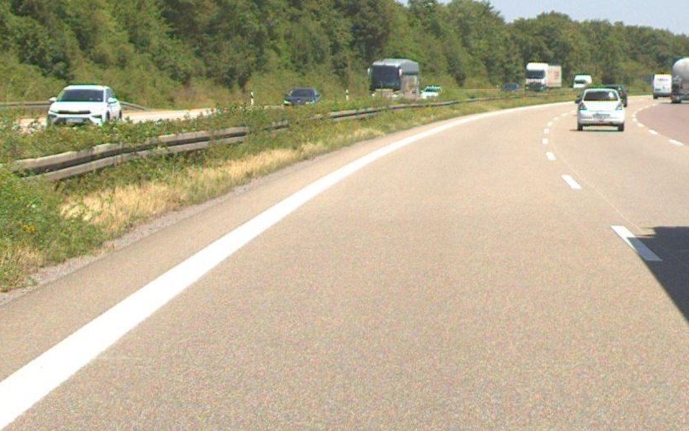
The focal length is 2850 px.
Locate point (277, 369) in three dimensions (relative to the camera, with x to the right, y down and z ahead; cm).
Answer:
(-35, 81, 1512)

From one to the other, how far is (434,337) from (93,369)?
8.32 feet

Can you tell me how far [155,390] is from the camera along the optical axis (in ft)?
46.2

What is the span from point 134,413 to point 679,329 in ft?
18.2

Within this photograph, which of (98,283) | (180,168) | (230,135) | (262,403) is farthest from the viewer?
(230,135)

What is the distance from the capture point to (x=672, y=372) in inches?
601

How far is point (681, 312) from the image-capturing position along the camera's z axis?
63.0 ft

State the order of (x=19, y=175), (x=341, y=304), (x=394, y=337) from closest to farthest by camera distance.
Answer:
(x=394, y=337) → (x=341, y=304) → (x=19, y=175)

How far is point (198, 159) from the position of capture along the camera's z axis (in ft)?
142

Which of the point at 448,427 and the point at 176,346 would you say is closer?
the point at 448,427

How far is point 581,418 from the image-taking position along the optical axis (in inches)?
511

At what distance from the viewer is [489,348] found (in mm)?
16495

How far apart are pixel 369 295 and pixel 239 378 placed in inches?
233

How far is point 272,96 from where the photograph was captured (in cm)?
5987

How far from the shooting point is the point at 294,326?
1789 cm

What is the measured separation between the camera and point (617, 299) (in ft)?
66.0

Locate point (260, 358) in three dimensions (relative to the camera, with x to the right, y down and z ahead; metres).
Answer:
(-0.46, 0.78, 15.85)

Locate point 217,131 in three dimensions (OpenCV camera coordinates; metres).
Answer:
(-2.14, -1.42, 48.40)

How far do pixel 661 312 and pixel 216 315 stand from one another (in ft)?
9.92

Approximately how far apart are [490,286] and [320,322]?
3626 millimetres

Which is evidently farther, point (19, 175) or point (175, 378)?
point (19, 175)

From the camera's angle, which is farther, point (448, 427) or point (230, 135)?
point (230, 135)

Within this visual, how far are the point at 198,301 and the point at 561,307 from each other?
2.50 metres
